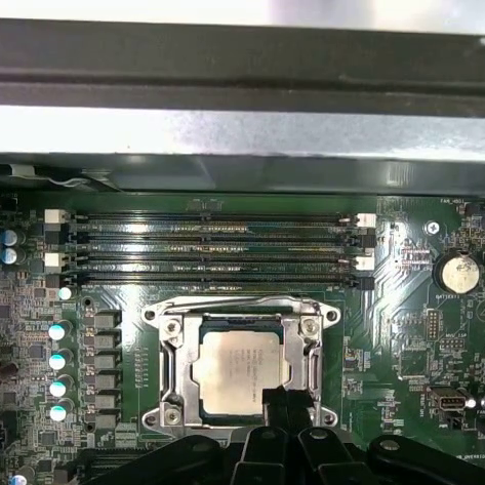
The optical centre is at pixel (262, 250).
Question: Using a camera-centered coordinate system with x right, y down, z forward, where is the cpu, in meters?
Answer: (-0.010, 0.061, 0.208)

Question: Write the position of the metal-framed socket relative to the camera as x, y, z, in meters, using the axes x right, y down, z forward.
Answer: (-0.047, 0.054, 0.209)

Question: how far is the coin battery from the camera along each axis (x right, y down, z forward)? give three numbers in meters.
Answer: (0.103, 0.012, 0.212)

